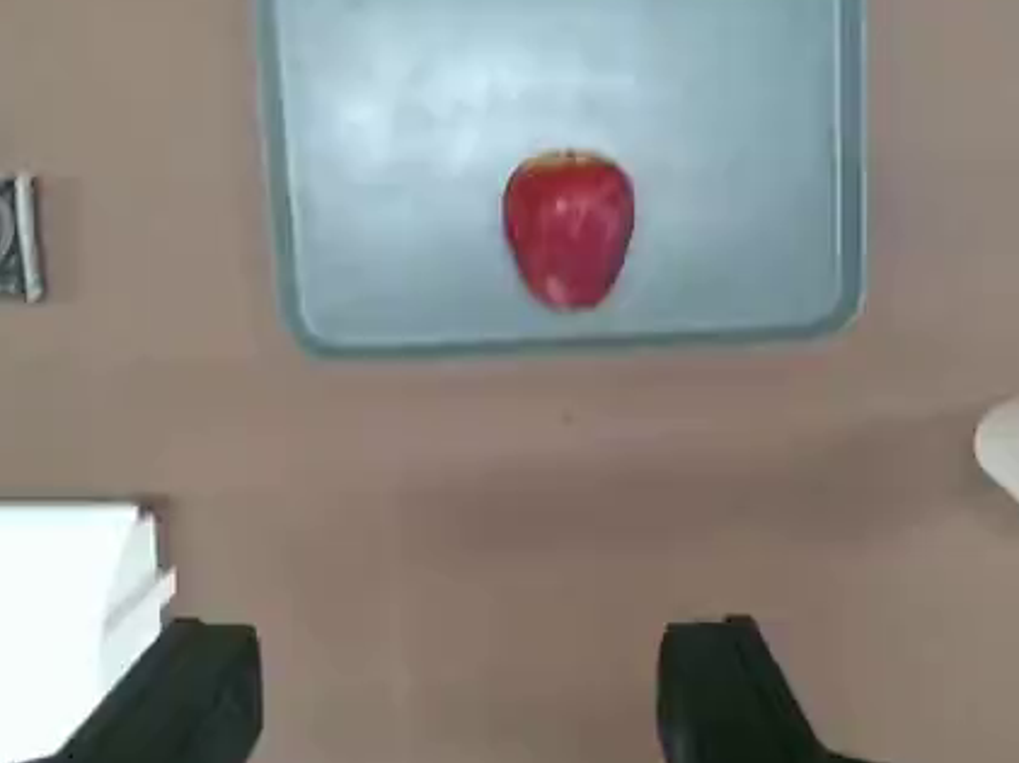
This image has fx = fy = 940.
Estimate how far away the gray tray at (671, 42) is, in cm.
55.9
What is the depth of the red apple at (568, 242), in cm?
51.5
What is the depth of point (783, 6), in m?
0.545
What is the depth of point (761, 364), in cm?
57.4
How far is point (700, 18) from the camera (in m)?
0.547
